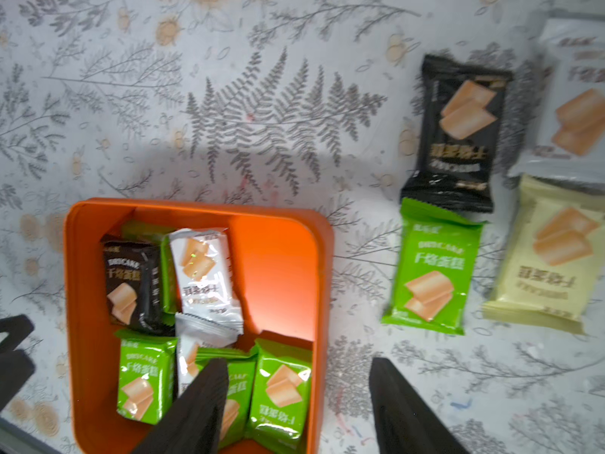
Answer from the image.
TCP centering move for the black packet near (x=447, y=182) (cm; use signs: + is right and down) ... 9, -4
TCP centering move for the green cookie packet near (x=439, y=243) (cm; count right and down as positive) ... 9, -1
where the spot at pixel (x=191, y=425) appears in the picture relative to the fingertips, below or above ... below
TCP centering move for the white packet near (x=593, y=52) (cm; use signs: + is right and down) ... 15, -10
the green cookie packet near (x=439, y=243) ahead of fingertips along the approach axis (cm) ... 8
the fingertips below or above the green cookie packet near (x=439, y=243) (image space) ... below
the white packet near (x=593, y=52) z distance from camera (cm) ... 13
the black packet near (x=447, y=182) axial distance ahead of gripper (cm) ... 9
